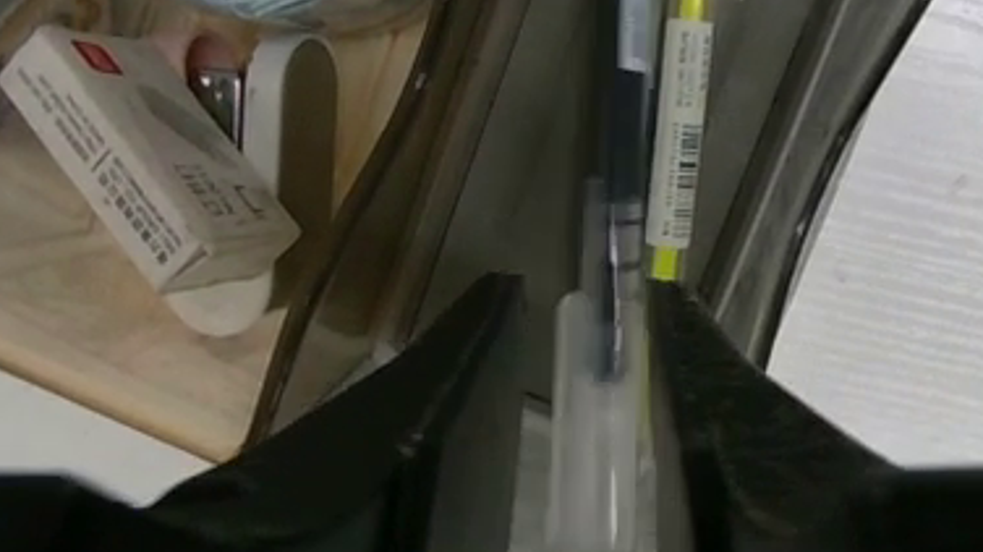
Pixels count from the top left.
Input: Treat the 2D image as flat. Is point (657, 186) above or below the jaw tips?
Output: above
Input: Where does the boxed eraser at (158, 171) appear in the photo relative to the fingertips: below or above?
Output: above
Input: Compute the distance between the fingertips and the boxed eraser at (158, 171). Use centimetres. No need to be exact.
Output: 9
